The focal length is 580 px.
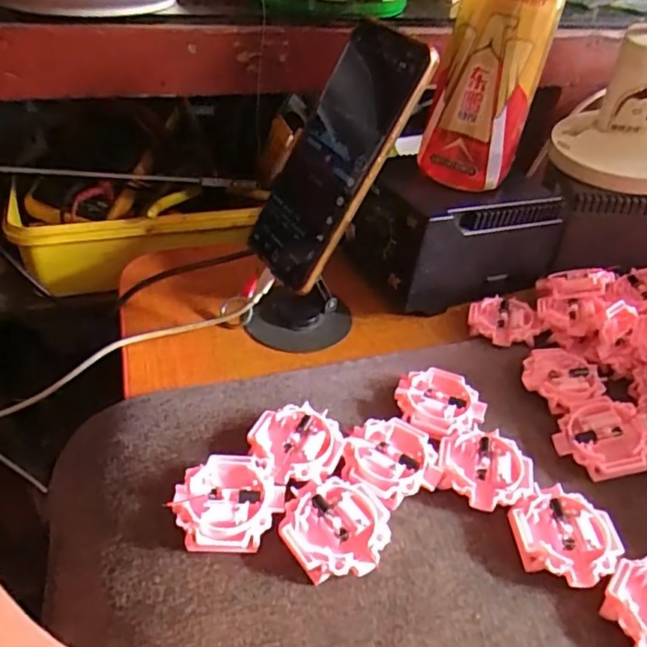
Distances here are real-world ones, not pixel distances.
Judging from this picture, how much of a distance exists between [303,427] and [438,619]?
0.402ft

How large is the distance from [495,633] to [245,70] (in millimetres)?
408

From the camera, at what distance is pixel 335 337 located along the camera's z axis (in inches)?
17.12

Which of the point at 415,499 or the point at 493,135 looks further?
the point at 493,135

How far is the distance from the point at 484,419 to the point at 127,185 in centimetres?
39.8

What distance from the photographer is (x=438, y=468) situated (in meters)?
0.326

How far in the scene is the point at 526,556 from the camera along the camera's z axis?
0.290m

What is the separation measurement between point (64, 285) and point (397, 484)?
379 mm

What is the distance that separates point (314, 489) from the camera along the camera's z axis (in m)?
0.305

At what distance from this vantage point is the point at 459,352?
0.427 meters

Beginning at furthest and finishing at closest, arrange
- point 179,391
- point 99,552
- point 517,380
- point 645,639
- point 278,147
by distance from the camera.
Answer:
point 278,147
point 517,380
point 179,391
point 99,552
point 645,639

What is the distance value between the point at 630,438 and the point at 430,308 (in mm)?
171

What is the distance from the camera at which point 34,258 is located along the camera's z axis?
1.670ft

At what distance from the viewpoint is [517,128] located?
44.0cm

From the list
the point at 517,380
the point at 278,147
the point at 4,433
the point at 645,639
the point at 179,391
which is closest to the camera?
the point at 645,639

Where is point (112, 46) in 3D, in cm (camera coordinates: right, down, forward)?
(-14.9, -19.5, 41.3)

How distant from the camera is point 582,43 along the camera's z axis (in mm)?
542

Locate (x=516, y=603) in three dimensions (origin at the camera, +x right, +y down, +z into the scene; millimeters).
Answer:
(94, 137, 279)

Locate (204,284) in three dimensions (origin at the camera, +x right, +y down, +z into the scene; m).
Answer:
(-0.097, -0.032, 0.472)

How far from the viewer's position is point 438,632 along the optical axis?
26.5 cm

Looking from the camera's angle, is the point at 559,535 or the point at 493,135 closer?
the point at 559,535

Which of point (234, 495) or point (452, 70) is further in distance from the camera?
point (452, 70)

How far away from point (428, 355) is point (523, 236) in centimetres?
12.9
